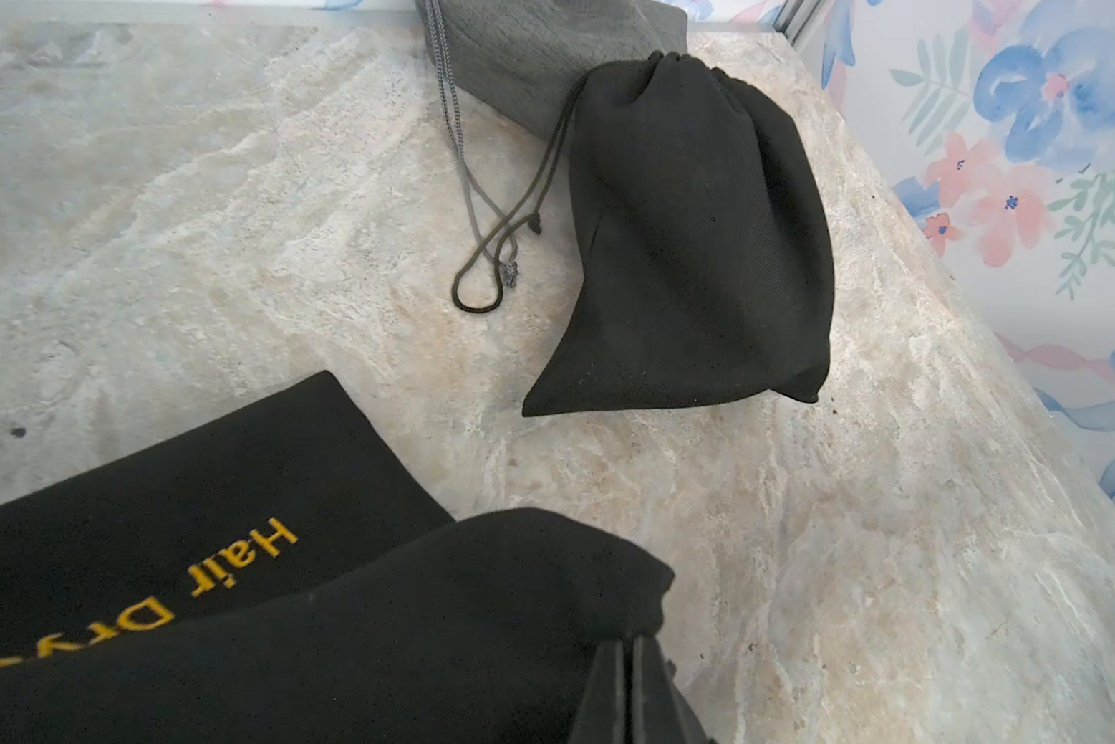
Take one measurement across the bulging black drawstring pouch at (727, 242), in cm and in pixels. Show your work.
Real size ≈ 14.0 cm
Opposite edges: (576, 233), (831, 249)
Size in the image = √((831 - 576)² + (249 - 233)²) = 256 px
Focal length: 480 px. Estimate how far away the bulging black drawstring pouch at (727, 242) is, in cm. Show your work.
Distance = focal length × real size / size in the image = 480 × 14.0 / 256 = 26.2 cm
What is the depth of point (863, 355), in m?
0.417
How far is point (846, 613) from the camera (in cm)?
31.3
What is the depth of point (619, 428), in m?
0.302
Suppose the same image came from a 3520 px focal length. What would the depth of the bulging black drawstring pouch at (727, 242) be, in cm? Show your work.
Distance = focal length × real size / size in the image = 3520 × 14.0 / 256 = 192.5 cm
